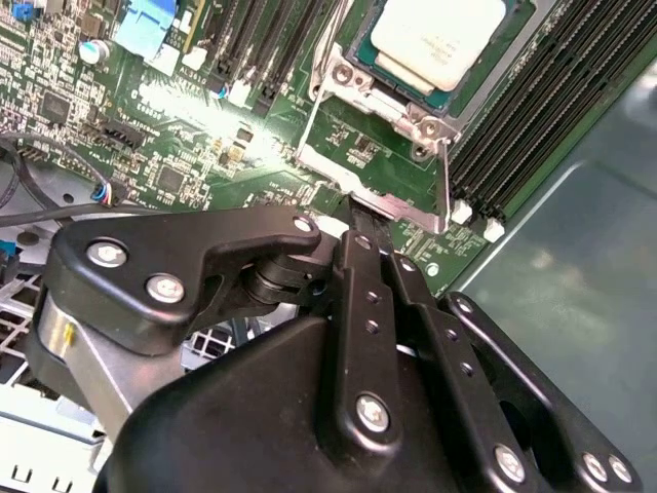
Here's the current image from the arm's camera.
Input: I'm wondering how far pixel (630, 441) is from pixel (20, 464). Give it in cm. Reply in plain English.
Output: Straight-line distance, pixel (20, 464) to pixel (630, 441): 24.8 cm.
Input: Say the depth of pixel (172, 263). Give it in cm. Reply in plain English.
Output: The distance between the lens and pixel (172, 263) is 7.6 cm.
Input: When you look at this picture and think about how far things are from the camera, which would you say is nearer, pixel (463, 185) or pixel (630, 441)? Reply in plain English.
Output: Out of pixel (463, 185) and pixel (630, 441), closest to the camera is pixel (630, 441).
